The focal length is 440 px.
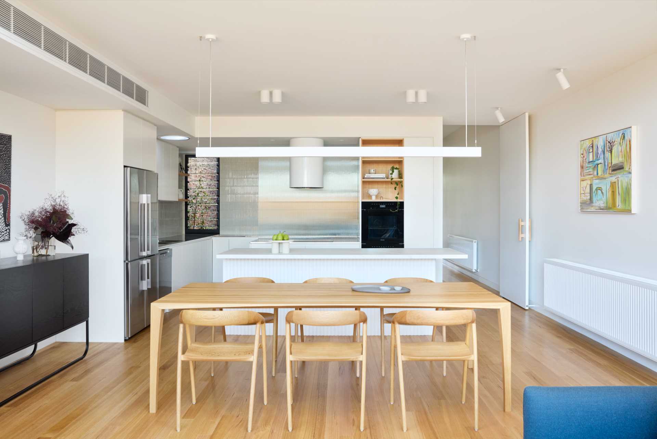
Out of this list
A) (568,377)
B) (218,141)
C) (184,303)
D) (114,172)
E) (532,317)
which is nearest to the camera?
(184,303)

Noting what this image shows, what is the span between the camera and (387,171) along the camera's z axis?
6.64 metres

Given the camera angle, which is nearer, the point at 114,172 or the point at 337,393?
the point at 337,393

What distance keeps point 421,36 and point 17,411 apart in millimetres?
3806

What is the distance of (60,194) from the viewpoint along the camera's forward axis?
4.43 metres

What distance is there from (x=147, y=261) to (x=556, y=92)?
16.0ft

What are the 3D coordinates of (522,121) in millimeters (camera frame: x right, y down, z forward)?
(2560, -1297, 5859)

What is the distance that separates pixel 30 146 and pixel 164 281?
206 centimetres

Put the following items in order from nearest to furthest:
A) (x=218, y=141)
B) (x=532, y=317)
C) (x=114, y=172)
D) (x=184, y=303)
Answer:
(x=184, y=303), (x=114, y=172), (x=532, y=317), (x=218, y=141)

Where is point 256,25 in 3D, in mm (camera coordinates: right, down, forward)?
(-502, -1355, 3105)

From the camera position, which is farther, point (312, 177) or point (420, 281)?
point (312, 177)

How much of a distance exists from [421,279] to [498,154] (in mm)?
3966

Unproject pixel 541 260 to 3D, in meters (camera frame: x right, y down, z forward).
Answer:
(2.72, 0.52, 5.65)

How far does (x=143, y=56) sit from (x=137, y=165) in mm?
1432

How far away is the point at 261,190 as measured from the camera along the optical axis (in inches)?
295

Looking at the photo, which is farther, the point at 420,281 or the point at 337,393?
the point at 420,281

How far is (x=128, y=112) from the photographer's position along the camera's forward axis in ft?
14.9

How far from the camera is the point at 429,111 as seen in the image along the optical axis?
586cm

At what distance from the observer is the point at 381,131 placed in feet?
20.3

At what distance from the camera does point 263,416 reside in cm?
285

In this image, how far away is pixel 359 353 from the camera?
9.09ft

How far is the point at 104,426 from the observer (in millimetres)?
2703

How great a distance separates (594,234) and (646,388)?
10.6ft
